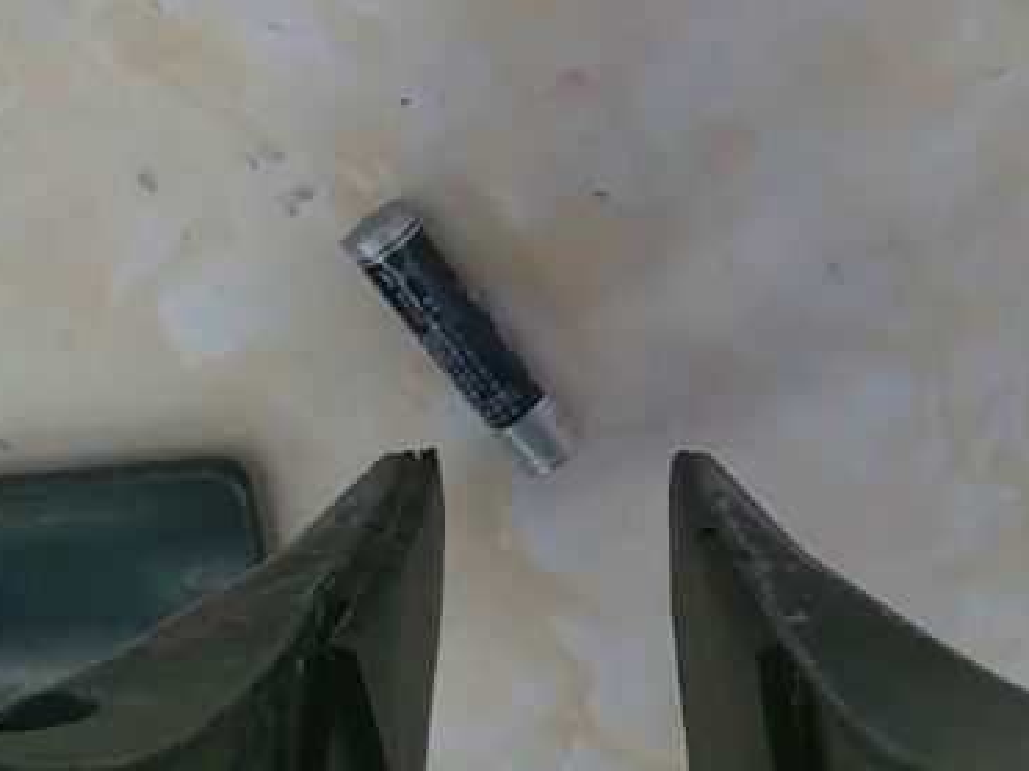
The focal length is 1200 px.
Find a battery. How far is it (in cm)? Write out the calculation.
Location: (402, 263)
Edges: (370, 217), (561, 461)
Size in pixels = √((561 − 370)² + (461 − 217)²) = 310 px
Physical size ≈ 4.3 cm
Distance = focal length × physical size / size in pixels = 1200 × 4.3 / 310 = 16.6 cm
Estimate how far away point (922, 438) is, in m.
0.181
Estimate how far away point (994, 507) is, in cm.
18.6
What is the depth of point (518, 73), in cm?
15.5
